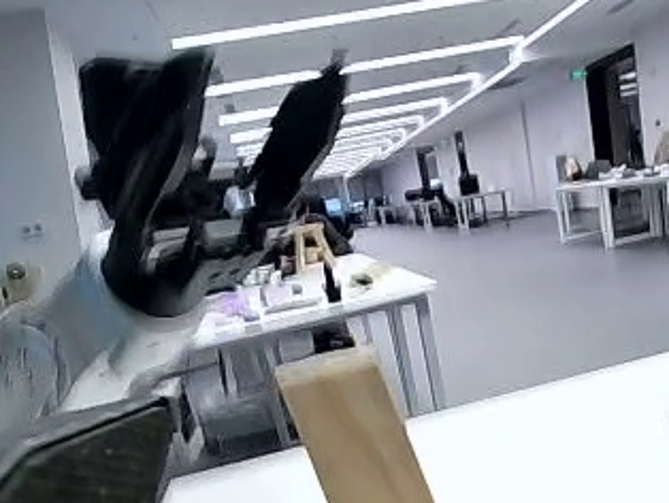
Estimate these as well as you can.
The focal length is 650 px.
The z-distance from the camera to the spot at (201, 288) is 35.2 cm.
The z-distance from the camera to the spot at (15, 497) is 6.4 cm.
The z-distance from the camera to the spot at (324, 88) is 29.6 cm.
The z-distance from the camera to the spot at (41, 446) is 7.1 cm.
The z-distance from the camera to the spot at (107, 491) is 8.0 cm.
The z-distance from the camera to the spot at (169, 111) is 30.0 cm.
